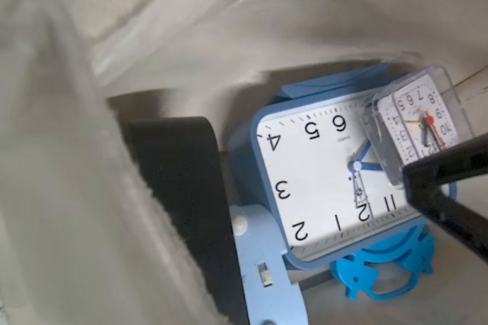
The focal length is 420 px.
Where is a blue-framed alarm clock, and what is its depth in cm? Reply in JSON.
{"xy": [305, 165], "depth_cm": 26.4}
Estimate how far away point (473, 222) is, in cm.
13.8
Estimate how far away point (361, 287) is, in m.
0.308
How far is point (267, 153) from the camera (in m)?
0.254
